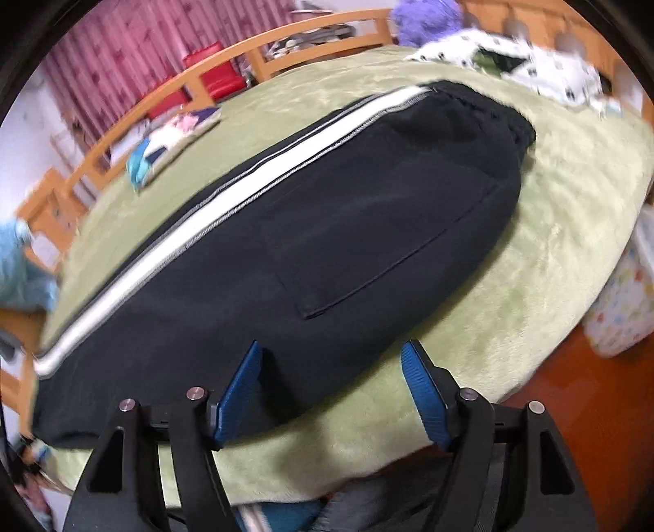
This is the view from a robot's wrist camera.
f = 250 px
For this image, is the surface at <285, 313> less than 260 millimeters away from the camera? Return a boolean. True
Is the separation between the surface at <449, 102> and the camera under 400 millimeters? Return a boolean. True
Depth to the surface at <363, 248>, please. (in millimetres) Close to 160 millimeters.
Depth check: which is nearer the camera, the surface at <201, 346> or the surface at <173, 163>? Should be the surface at <201, 346>.
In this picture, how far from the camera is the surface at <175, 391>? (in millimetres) It's roughly 157 millimeters from the lens.
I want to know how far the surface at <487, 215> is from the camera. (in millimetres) That's 143 millimeters.
